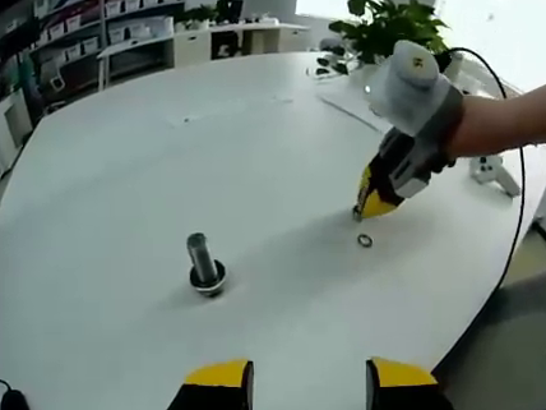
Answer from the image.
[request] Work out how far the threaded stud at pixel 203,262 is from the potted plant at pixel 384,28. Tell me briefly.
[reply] ~900 millimeters
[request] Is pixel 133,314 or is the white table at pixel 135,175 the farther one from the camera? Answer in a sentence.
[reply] That would be the white table at pixel 135,175.
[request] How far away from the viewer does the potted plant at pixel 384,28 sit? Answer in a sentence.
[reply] That's 703 millimeters.
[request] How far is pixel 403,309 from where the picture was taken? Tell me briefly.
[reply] Depth: 241 millimeters.
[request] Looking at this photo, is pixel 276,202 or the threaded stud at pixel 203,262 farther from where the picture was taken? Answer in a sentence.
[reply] That's pixel 276,202.
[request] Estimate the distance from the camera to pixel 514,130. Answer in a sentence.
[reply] It's 168 millimeters away.
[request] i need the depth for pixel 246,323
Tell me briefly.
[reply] Maybe 233 millimeters.
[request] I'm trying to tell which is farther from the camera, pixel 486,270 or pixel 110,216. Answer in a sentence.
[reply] Pixel 110,216 is the farther one.
